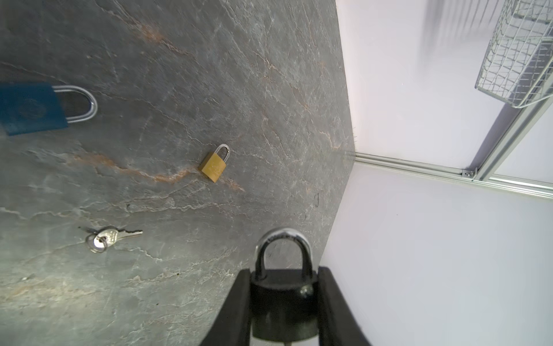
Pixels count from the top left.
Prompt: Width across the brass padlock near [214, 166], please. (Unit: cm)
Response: 2.4 cm.

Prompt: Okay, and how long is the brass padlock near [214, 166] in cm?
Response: 4.5 cm.

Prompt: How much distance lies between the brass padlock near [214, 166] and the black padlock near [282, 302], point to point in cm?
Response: 16.8 cm.

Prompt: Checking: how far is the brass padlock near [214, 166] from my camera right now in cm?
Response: 21.7 cm.

